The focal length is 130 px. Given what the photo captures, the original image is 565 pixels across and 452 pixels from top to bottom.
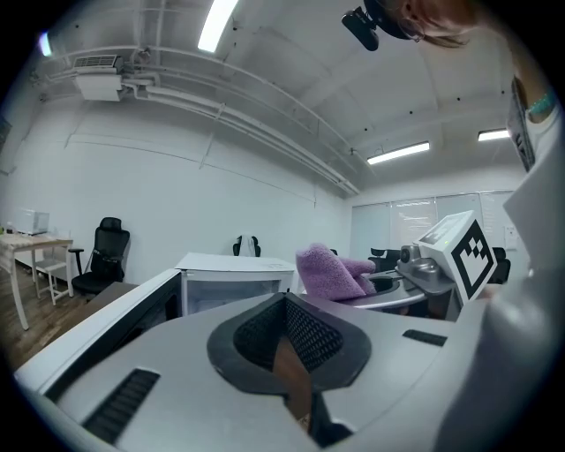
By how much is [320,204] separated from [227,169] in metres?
2.243

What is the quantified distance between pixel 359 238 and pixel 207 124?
429.1cm

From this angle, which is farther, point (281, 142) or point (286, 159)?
point (286, 159)

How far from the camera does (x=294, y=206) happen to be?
2.747 metres

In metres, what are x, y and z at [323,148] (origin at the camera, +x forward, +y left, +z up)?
(2.874, -0.997, 1.912)

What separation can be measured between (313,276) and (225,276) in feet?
0.944

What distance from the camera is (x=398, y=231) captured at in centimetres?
257.8

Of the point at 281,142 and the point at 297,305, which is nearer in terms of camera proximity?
the point at 297,305

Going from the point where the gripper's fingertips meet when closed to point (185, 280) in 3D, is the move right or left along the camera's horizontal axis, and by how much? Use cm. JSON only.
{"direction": "left", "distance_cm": 24.6}

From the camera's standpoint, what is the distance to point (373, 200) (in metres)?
3.170

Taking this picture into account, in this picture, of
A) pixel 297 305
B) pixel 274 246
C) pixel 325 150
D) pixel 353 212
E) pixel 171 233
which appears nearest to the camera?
pixel 297 305

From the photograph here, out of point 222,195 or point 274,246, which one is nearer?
point 222,195

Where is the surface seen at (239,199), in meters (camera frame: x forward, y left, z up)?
(2.097, 0.693, 0.455)

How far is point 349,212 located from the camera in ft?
12.223

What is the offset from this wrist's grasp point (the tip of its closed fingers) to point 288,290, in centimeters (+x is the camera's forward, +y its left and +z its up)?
(32.0, -1.3, -16.2)

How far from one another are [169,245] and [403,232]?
4.459m

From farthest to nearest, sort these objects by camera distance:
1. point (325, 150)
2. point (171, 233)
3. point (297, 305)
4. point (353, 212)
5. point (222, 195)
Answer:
point (353, 212) > point (325, 150) > point (222, 195) > point (171, 233) > point (297, 305)

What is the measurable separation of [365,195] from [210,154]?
3836 millimetres

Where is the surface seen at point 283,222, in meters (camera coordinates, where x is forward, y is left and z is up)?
(2.567, -0.031, 0.094)

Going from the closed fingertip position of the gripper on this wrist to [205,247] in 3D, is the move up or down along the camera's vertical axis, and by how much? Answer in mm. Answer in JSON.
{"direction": "down", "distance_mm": 233}

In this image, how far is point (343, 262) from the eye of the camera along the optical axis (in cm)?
13.1

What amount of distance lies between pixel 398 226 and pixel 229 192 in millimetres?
3685

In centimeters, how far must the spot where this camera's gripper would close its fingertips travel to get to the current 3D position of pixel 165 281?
23.8

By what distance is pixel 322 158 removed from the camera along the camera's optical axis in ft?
9.730

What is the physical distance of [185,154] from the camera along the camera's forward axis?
1614 mm

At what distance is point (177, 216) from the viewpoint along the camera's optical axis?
1.554m

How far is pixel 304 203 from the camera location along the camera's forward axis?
2.917 meters
